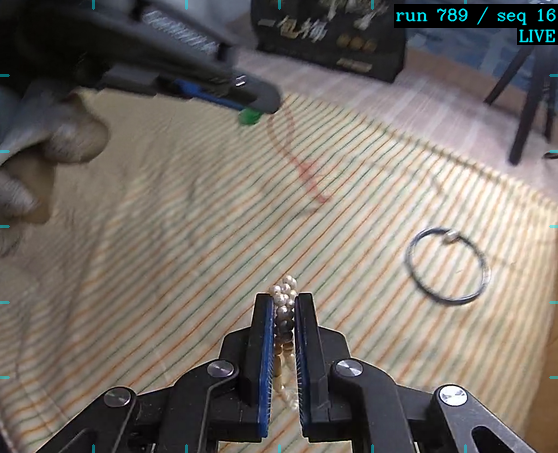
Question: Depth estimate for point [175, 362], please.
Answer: Roughly 208 millimeters from the viewpoint.

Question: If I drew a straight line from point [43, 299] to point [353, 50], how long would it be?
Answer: They're about 466 millimeters apart.

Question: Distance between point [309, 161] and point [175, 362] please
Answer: Around 214 millimeters, point to point.

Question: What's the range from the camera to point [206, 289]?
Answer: Approximately 242 millimeters.

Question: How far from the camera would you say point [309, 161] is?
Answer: Roughly 317 millimeters.

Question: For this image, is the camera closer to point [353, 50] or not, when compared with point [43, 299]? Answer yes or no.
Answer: no

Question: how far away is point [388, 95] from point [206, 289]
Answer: Estimated: 325 millimeters.

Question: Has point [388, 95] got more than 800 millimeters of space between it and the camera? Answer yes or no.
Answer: no

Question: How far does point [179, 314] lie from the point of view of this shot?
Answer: Looks like 231 millimeters.

